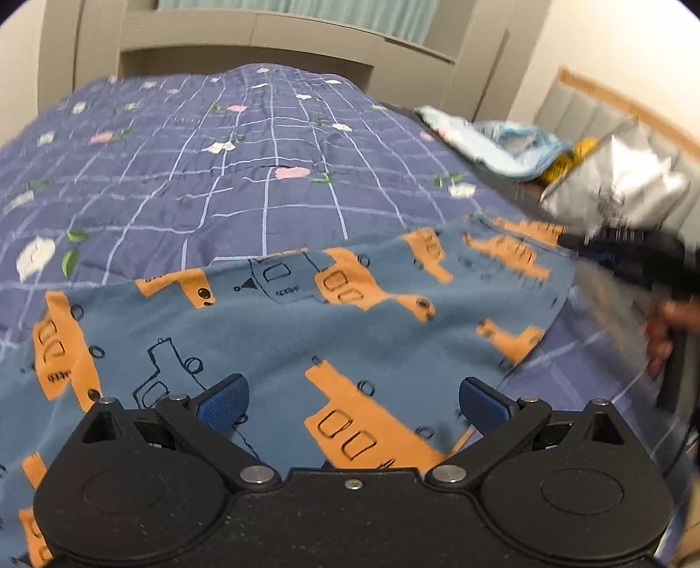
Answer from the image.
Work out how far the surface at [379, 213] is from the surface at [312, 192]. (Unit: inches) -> around 2.7 inches
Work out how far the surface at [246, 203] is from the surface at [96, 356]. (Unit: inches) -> around 7.5 inches
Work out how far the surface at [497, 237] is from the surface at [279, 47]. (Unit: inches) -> around 62.1 inches
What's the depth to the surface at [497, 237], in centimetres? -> around 31.8 centimetres
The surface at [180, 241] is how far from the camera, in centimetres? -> around 23.6 centimetres
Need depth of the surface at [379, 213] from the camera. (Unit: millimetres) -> around 316 millimetres
